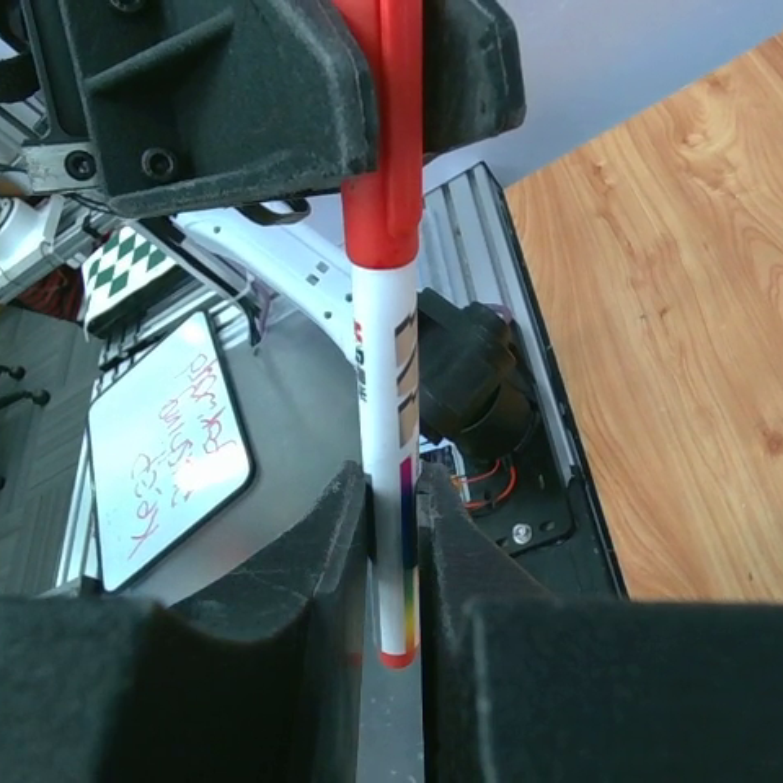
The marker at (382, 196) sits 72 mm from the gripper's fingertips.
